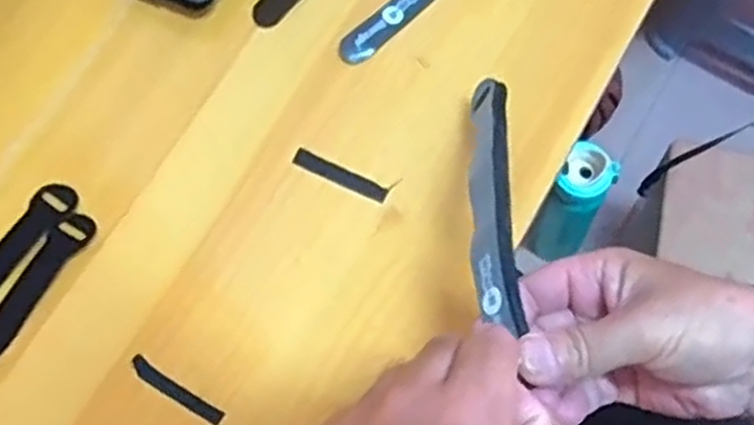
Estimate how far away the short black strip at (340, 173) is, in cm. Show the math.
Endpoints: (294, 155), (386, 197)
True span ≈ 6.1 cm
Apparent span = √((386 − 294)² + (197 − 155)²) = 101 px
Focal length ≈ 770 px
Depth = focal length × true span ÷ apparent span = 770 × 6.1 ÷ 101 = 46.5 cm
